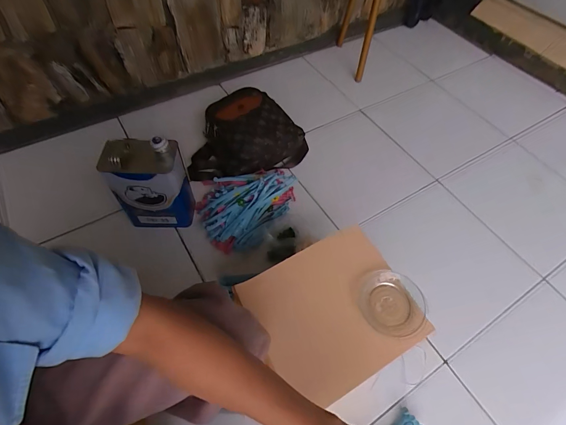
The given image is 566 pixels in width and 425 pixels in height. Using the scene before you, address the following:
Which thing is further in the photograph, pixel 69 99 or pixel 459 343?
pixel 69 99

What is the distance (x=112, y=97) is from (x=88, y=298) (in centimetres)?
97.4

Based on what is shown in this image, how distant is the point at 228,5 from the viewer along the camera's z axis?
1029 millimetres

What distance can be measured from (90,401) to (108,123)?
952 millimetres

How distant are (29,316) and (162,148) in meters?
0.554

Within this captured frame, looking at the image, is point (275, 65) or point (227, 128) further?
point (275, 65)

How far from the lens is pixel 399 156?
1199 mm

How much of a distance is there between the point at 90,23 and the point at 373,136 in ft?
3.082

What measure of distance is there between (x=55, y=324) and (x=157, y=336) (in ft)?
0.289

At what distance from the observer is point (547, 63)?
1.272 m

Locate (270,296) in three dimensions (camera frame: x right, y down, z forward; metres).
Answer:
(-0.022, 0.144, 0.557)

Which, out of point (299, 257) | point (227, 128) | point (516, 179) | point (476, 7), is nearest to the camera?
point (299, 257)

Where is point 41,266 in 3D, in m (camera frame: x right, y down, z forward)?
(-0.173, 0.039, 0.232)

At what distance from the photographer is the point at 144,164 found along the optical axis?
74.8 cm

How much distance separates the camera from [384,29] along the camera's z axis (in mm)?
1446

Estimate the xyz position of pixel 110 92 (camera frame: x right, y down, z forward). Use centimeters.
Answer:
(-54.2, -37.7, 101.4)

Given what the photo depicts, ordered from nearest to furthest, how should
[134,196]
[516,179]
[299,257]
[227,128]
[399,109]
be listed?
1. [299,257]
2. [134,196]
3. [227,128]
4. [516,179]
5. [399,109]

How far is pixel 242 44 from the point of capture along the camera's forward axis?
1169 mm

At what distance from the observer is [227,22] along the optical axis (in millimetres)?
1083

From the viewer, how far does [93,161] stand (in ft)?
3.732

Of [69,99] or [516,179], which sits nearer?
[69,99]

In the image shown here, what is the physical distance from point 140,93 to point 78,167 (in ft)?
1.143

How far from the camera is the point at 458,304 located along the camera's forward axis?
0.839 m
